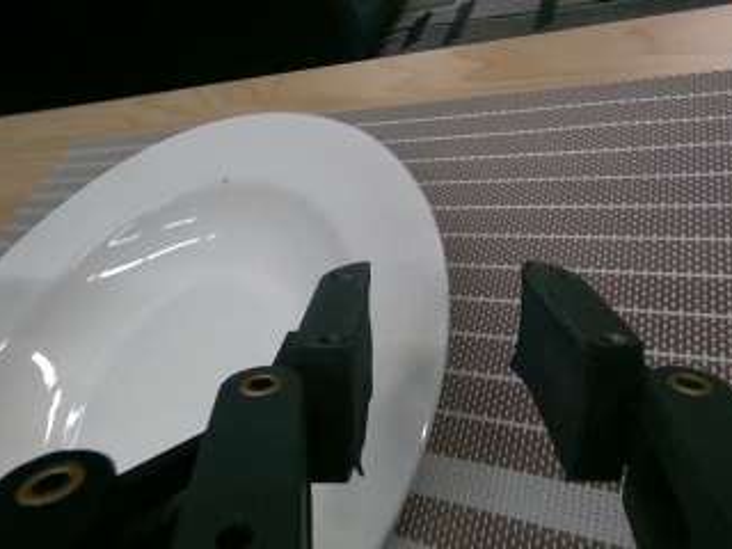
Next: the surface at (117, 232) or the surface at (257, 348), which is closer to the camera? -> the surface at (257, 348)
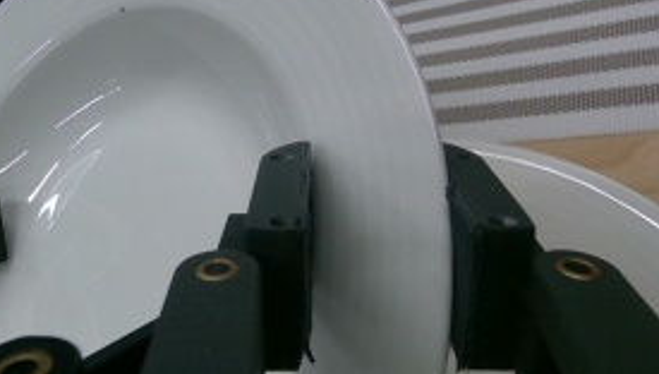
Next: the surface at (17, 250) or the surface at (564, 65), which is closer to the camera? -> the surface at (17, 250)
